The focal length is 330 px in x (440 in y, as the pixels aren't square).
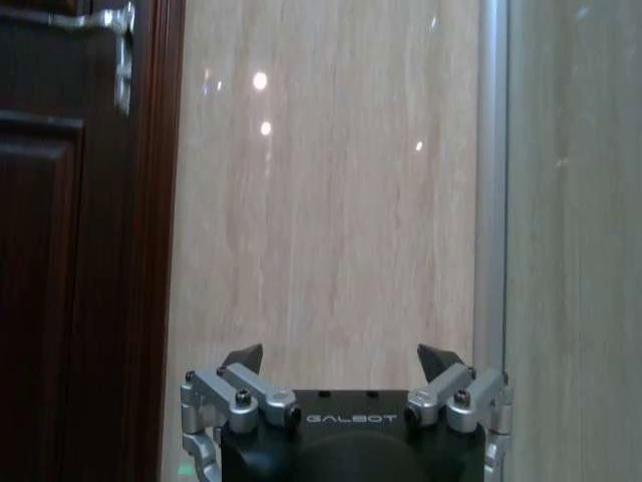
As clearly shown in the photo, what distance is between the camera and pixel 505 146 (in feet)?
1.744

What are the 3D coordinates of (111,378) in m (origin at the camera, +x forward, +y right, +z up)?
(0.550, -0.365, -0.168)

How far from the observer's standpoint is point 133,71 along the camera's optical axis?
48.6cm

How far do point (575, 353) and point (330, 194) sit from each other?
490mm

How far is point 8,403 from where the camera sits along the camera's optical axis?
1.730 feet

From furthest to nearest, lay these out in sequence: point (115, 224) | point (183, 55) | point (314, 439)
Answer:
point (115, 224) → point (183, 55) → point (314, 439)

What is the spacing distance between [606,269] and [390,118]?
0.456 m

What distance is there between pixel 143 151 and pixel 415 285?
1.471 ft

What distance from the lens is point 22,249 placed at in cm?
53.6

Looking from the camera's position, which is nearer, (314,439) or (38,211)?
(314,439)

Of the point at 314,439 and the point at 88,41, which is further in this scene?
the point at 88,41

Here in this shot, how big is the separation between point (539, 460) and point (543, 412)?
0.204 ft

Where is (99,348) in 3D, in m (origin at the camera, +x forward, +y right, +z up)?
(0.549, -0.385, -0.130)

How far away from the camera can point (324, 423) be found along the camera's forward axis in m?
0.128

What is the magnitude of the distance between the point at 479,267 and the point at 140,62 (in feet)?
1.935

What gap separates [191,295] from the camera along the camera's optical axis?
48.4 cm

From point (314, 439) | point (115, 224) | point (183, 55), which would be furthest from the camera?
point (115, 224)

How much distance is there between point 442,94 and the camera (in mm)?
560

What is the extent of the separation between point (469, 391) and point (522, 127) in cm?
53.1

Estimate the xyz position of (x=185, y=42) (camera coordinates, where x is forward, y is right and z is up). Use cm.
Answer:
(49.6, -21.5, 23.7)

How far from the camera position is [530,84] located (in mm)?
561

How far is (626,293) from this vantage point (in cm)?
59.8

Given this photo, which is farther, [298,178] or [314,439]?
[298,178]
